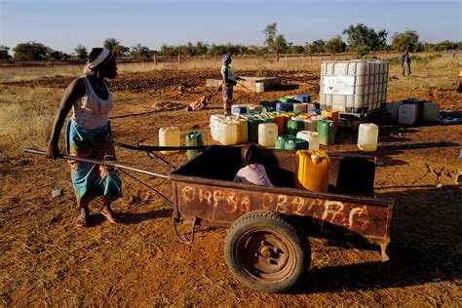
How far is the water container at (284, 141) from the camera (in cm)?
629.7
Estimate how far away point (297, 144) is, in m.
5.934
